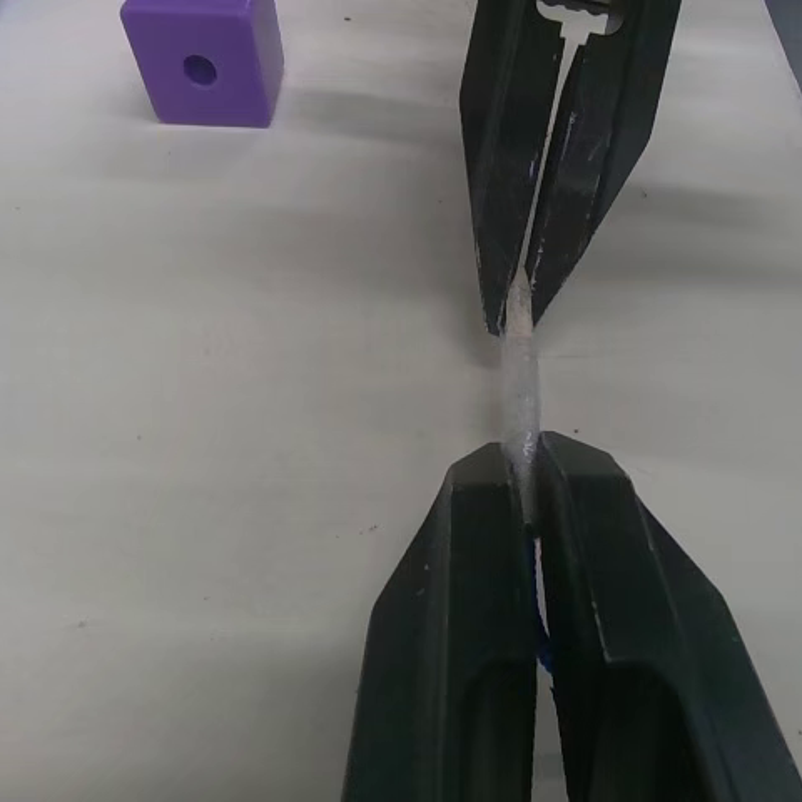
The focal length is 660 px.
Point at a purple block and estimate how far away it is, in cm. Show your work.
Position in the image: (209, 54)
Edge pixels: (139, 63), (283, 63)
Apparent size = 283 − 139 = 144 px
Real size ≈ 3.5 cm
Distance from the camera = focal length × real size / apparent size = 660 × 3.5 / 144 = 16.0 cm
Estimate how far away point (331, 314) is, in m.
0.135
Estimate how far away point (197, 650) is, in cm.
9.8
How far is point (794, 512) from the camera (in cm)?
11.7
